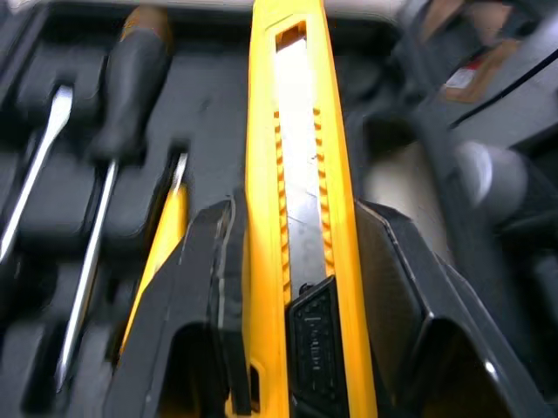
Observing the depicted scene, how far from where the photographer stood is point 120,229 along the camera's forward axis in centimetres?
11.9

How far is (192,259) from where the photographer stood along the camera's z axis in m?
0.07

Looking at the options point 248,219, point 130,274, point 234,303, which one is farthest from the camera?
point 130,274

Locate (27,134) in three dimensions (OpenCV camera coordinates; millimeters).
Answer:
(-105, -31, 141)

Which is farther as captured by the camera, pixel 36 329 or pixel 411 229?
pixel 36 329

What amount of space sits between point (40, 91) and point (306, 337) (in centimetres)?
14.7

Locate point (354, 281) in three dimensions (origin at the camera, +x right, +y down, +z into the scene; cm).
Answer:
(1.8, 1.8, 8.4)

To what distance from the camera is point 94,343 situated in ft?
0.35

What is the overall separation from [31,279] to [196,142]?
0.250ft

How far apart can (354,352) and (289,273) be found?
2.4 centimetres

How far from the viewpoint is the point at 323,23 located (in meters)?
0.12

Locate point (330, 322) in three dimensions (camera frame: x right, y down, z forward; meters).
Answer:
(0.012, 0.027, 0.082)

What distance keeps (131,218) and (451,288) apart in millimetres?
103

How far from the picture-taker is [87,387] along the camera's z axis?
0.337 feet

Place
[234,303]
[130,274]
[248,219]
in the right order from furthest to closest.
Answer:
[130,274] → [248,219] → [234,303]

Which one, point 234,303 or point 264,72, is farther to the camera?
point 264,72

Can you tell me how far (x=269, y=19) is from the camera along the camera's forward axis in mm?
122

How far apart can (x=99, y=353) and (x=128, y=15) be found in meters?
0.14

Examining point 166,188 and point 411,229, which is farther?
point 166,188

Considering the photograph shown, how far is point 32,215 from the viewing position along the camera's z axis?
12.2cm

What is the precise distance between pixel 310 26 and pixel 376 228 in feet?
0.26

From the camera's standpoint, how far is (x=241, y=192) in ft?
0.33

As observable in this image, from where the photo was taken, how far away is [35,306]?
0.11m
